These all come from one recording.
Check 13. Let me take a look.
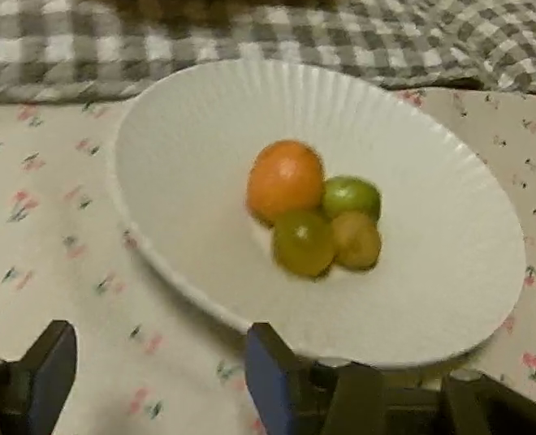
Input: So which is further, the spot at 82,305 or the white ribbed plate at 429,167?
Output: the white ribbed plate at 429,167
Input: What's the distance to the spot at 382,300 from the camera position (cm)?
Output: roughly 27.9 cm
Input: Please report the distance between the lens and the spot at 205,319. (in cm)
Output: roughly 25.7 cm
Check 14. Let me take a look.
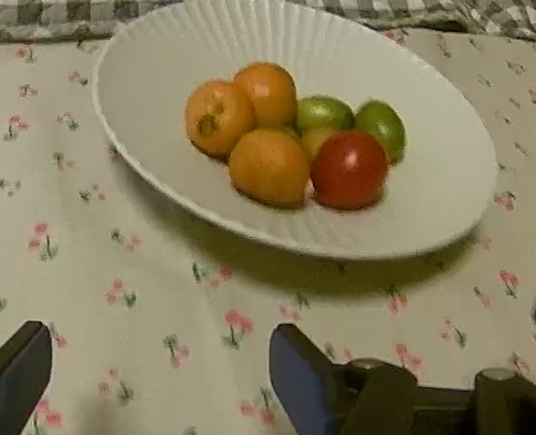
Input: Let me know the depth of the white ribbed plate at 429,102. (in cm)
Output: roughly 34.5 cm
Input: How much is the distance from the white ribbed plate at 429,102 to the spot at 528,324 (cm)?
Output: roughly 14.0 cm
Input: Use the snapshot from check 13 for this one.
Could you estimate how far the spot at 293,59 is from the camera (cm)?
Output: roughly 39.3 cm
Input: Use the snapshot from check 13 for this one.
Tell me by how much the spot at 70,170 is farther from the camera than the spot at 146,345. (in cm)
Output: roughly 6.0 cm
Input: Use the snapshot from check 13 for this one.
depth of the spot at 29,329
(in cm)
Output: roughly 22.8 cm
